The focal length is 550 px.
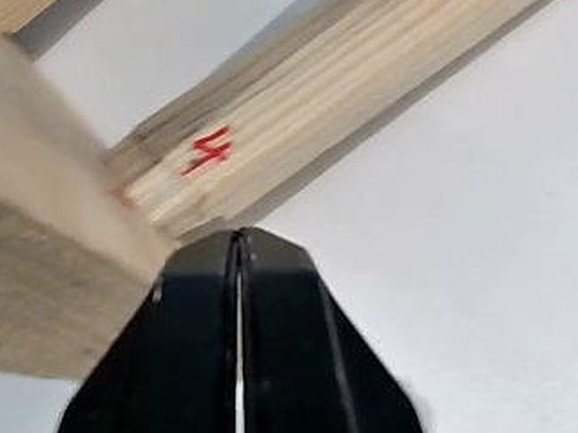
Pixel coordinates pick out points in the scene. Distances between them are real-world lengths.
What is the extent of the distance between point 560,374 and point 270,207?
0.294ft

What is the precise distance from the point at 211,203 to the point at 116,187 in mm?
29

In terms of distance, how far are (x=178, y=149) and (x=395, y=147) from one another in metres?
0.067

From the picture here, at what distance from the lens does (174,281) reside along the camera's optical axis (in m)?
0.076

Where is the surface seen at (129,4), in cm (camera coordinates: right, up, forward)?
(-7.3, 9.7, 24.4)

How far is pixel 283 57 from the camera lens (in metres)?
0.175

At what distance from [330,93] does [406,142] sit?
0.030 m

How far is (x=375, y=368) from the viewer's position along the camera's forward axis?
0.220 ft

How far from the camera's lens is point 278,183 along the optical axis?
6.63 inches

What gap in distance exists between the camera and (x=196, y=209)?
159 millimetres

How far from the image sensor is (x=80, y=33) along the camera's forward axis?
0.242m

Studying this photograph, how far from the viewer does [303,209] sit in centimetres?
17.3

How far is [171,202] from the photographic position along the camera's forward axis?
0.158m

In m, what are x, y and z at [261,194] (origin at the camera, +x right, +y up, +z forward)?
(-0.008, 0.007, 0.167)

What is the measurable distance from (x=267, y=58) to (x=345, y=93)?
3.1 cm

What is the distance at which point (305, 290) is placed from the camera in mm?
74

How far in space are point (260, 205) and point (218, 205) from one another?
0.067 feet

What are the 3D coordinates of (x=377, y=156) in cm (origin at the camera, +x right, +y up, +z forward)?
(2.7, 1.9, 17.4)
